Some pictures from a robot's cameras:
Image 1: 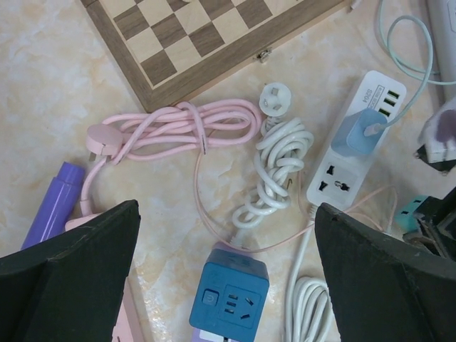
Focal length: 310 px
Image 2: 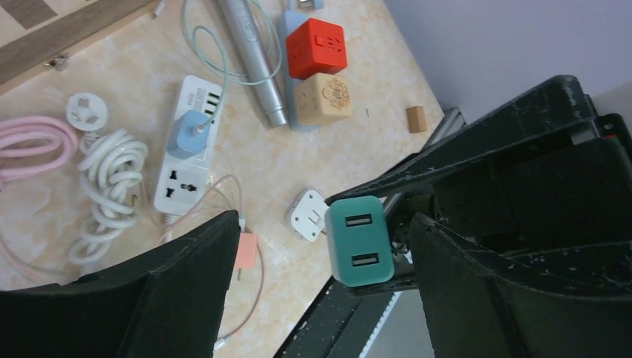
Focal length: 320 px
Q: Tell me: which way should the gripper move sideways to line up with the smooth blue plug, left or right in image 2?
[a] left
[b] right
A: a
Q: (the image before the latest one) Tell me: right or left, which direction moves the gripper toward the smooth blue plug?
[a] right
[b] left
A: a
